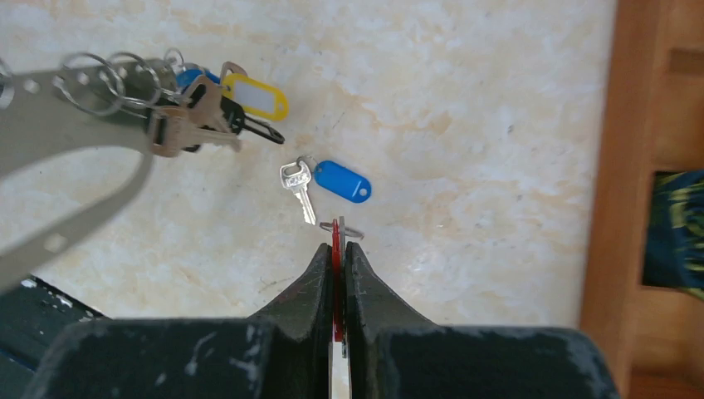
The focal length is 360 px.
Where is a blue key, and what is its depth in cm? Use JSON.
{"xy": [335, 178], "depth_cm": 28.5}
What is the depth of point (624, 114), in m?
0.27
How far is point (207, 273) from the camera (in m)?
0.29
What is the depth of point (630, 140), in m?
0.26
